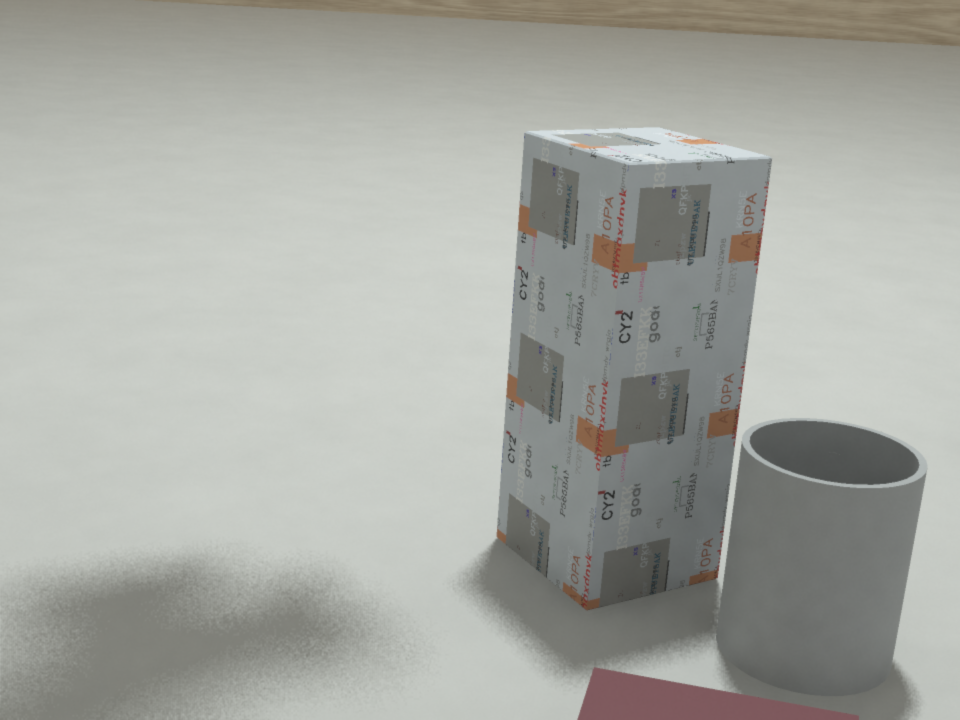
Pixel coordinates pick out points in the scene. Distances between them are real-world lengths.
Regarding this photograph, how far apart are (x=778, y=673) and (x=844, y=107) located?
1956 mm

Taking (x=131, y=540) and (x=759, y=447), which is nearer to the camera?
(x=759, y=447)

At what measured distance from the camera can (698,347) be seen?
54.0 centimetres

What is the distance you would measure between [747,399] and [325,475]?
0.29 meters

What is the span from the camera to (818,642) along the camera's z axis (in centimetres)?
49.6

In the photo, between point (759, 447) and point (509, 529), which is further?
point (509, 529)

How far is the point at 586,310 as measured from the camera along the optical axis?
0.53m

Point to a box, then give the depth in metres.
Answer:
(627,356), 0.523 metres

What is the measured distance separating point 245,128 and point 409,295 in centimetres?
78.7

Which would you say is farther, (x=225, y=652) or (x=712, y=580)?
(x=712, y=580)

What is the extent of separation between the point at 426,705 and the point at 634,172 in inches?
8.38

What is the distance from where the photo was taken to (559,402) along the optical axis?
0.55 metres

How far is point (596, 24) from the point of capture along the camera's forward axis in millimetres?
3844

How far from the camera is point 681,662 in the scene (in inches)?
20.48

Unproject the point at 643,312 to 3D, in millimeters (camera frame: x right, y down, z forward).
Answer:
(65, -19, 520)

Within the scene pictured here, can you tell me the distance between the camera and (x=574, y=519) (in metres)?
0.55

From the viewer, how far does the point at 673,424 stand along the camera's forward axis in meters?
0.55

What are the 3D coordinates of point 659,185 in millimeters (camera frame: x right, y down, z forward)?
(69, -67, 504)
